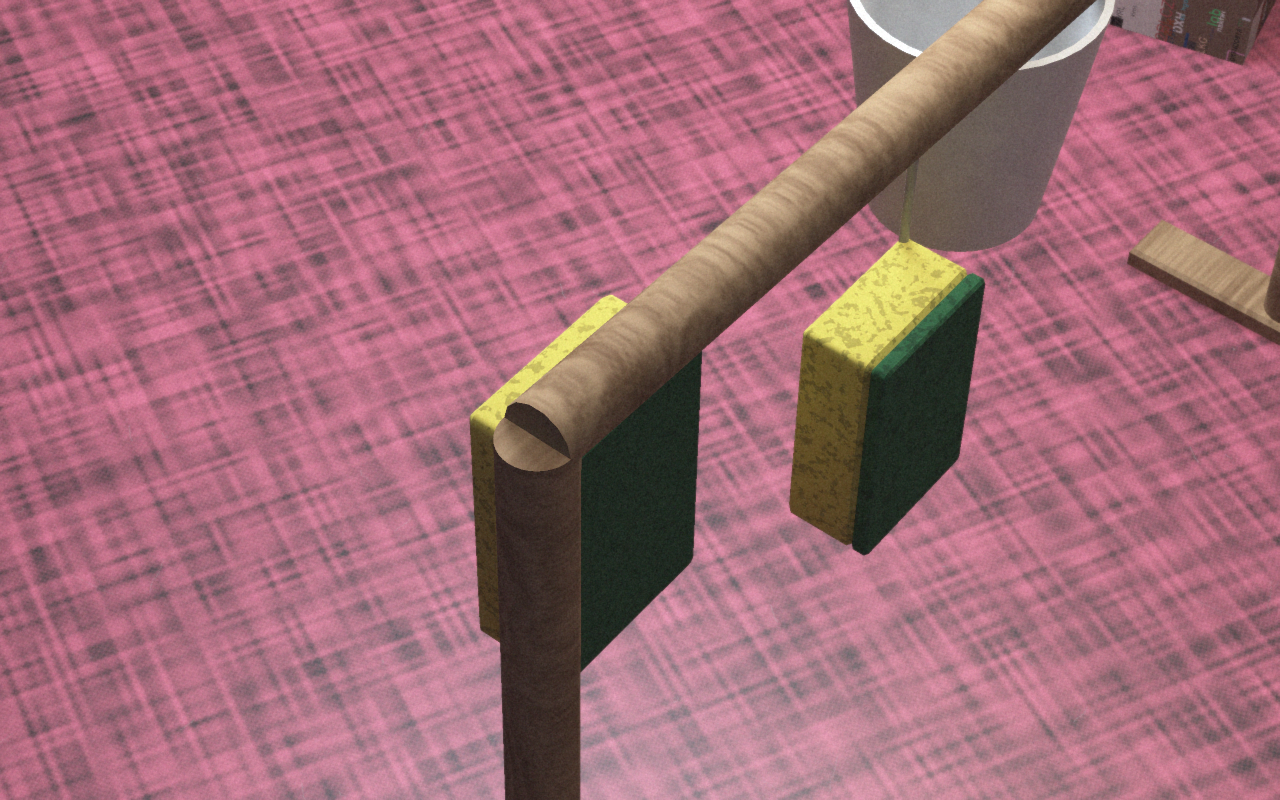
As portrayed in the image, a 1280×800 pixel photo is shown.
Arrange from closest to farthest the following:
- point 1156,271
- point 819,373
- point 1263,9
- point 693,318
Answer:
point 693,318 → point 819,373 → point 1156,271 → point 1263,9

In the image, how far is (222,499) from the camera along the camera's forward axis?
1229 millimetres

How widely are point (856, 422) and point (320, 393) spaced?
18.27 inches

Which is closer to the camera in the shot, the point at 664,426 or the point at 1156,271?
the point at 664,426

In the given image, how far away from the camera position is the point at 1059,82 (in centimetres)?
88.7

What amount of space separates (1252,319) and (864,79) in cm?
45.5

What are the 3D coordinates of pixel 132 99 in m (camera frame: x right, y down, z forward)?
(-0.262, -0.155, 1.411)

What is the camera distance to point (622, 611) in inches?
33.25

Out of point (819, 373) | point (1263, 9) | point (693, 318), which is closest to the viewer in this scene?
point (693, 318)

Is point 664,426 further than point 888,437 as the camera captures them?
No

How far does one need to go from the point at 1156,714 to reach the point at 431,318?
392 mm

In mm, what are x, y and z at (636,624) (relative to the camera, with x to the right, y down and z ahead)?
(-2, 97, 1185)

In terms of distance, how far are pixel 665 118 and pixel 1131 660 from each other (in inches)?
15.70

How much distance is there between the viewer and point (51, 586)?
1.194 metres

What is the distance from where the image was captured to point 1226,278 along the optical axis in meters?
1.319

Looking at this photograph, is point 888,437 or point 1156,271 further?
point 1156,271

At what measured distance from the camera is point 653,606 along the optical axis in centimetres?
119.2

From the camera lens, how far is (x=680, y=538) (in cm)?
85.4

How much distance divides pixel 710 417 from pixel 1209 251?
265mm

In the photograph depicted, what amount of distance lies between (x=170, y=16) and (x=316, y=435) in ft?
1.033

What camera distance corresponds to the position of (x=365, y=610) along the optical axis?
1188 mm

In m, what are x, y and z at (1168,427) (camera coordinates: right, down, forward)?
(0.245, 0.013, 1.269)

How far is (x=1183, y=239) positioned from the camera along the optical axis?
4.386 ft
